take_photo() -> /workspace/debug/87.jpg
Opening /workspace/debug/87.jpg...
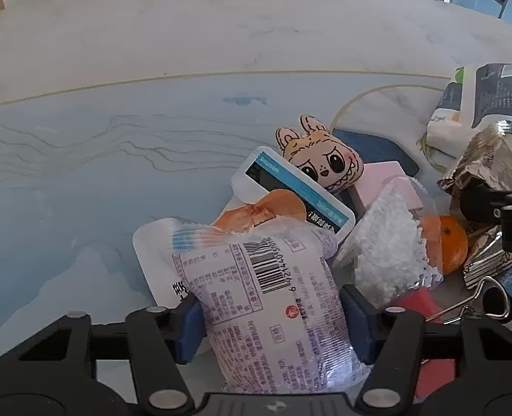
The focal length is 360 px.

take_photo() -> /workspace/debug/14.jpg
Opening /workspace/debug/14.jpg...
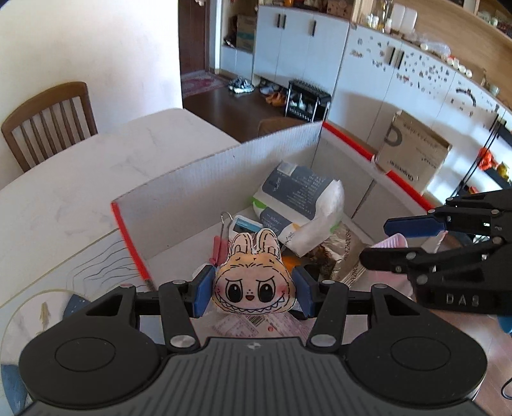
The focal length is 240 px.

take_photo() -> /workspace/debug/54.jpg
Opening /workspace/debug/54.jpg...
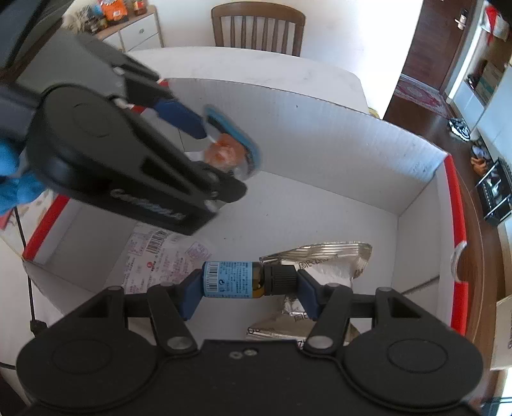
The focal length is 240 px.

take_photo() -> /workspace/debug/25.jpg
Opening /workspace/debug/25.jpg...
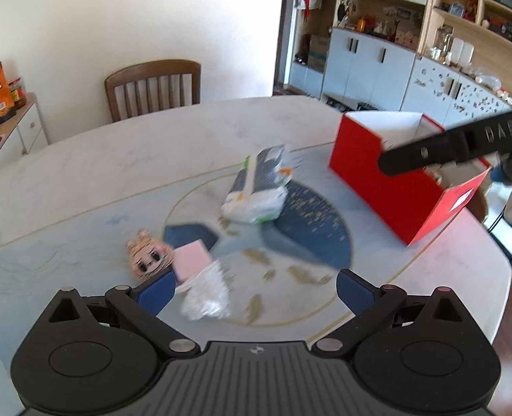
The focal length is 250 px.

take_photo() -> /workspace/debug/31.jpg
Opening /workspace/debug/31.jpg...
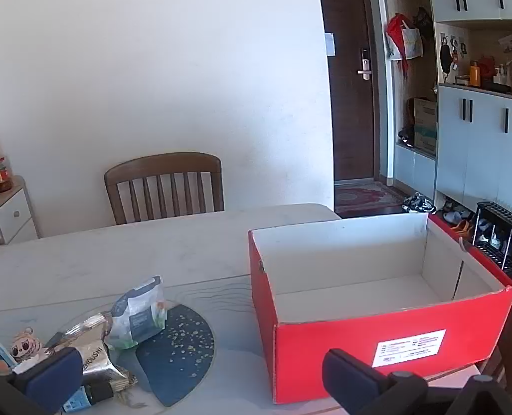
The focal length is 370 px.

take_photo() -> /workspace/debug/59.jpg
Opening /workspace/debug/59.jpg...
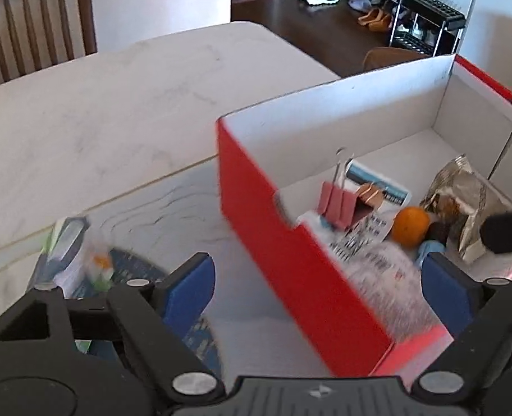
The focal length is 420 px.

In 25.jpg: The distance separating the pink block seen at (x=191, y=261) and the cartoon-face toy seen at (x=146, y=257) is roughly 5 cm.
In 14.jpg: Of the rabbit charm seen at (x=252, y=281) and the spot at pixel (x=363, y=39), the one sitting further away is the spot at pixel (x=363, y=39).
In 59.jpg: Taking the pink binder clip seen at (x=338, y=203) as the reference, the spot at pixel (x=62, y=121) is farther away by 12 cm.
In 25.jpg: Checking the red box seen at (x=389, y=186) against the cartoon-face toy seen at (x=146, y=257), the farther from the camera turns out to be the red box.
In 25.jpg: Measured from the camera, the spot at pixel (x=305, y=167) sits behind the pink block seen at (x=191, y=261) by 17 cm.
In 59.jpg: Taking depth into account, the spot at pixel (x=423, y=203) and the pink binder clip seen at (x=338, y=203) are 8 cm apart.
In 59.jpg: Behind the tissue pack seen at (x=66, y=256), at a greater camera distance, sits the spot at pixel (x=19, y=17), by 67 cm.
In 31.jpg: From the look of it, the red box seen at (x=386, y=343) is 32 cm from the camera.
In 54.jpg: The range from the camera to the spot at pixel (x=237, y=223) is 24 cm.
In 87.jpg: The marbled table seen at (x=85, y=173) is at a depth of 23 cm.
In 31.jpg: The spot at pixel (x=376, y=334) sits 32 cm from the camera.
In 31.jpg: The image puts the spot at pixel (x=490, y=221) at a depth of 190 cm.
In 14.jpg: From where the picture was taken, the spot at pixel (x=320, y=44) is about 153 cm away.
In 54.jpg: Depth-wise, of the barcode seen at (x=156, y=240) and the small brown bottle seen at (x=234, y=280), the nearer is the small brown bottle.
